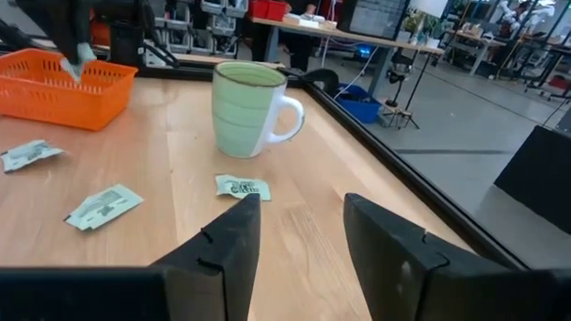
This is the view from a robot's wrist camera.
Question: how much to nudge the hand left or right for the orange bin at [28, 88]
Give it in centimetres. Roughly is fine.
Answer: Maybe 29 cm left.

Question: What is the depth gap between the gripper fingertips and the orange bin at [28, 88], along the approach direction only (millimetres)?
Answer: Close to 252 mm.

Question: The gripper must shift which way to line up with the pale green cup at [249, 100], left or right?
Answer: Left for the pale green cup at [249, 100].

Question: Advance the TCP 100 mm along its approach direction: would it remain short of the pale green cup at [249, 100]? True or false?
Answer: True

